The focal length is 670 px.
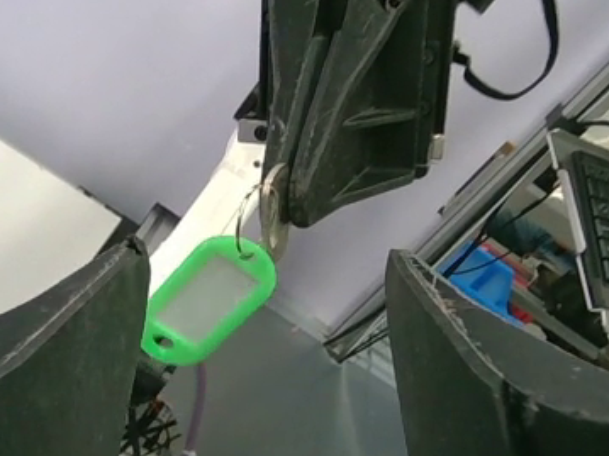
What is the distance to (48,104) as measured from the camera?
2.560 feet

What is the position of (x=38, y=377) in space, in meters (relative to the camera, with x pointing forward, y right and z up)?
(0.087, -0.035, -0.019)

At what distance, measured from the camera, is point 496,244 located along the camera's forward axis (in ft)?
4.733

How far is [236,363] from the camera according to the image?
2.499 feet

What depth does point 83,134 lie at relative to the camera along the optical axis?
799 millimetres

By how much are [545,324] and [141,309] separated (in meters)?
1.357

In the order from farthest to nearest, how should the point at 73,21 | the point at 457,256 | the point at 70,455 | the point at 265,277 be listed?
the point at 457,256 > the point at 73,21 > the point at 265,277 > the point at 70,455

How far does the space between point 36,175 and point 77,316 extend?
2.371 ft

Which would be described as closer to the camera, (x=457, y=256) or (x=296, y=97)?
(x=296, y=97)

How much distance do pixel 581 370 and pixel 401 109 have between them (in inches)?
6.22

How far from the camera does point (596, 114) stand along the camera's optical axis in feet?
2.156

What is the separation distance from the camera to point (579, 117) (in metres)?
0.660

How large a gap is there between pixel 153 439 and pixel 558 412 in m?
0.607

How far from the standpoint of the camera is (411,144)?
0.770 feet

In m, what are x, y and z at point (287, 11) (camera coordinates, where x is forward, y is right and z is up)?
(0.208, -0.005, 0.069)

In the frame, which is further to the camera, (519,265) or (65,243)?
(519,265)

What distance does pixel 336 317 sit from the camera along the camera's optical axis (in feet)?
2.920

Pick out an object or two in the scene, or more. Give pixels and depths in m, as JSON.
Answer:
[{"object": "key", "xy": [277, 214], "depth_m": 0.176}, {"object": "fob", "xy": [207, 300], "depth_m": 0.181}]
